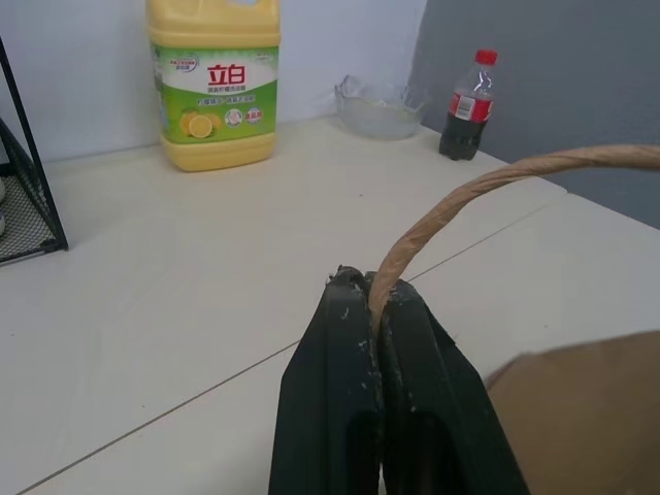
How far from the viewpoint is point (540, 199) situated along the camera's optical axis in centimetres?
55.9

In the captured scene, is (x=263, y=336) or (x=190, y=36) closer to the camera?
(x=263, y=336)

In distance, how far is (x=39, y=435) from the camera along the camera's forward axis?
230 mm

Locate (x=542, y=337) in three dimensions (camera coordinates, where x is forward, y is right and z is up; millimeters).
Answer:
(334, 177, -74)

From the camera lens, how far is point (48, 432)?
0.762 feet

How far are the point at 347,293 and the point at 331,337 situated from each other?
1.2cm

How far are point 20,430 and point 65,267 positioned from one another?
0.151 metres

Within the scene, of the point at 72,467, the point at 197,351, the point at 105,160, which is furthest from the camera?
the point at 105,160

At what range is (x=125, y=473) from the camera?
0.721 feet

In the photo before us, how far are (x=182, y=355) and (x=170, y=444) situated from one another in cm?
6.6

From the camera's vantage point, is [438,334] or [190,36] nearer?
[438,334]

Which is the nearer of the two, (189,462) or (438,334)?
(438,334)

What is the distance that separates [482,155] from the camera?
670mm

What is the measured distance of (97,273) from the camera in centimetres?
34.4

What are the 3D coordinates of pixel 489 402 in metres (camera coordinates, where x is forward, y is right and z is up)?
(0.060, 0.024, -0.023)

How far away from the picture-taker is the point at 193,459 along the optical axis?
0.757 feet

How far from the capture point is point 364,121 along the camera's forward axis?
656 millimetres

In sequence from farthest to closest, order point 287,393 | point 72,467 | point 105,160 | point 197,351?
point 105,160 → point 197,351 → point 72,467 → point 287,393

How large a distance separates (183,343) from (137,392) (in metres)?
0.046

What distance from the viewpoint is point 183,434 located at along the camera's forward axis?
9.50 inches

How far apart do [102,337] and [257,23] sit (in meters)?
0.362

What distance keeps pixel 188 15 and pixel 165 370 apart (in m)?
0.347

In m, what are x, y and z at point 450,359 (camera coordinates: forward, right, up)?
(0.066, 0.020, -0.018)
